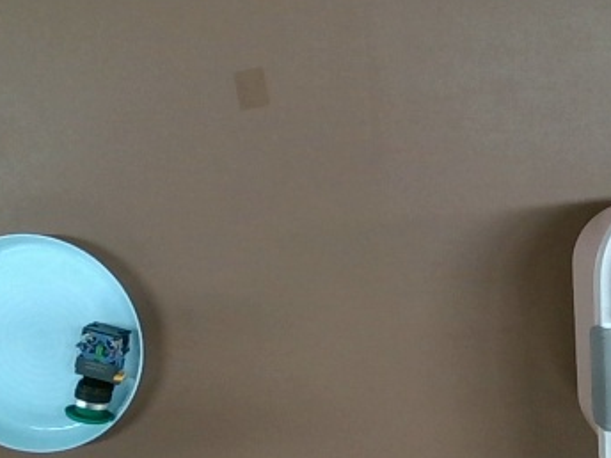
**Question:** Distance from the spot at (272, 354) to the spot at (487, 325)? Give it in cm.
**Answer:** 18.0

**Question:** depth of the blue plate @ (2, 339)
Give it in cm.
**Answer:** 58.4

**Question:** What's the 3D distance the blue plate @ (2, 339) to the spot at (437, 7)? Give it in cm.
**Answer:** 44.7

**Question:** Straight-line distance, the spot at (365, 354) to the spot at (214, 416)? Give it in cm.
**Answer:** 14.0

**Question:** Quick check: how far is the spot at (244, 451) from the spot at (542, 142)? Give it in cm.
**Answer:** 35.5

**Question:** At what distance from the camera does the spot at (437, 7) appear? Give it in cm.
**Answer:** 54.4

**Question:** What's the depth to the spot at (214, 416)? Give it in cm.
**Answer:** 57.9

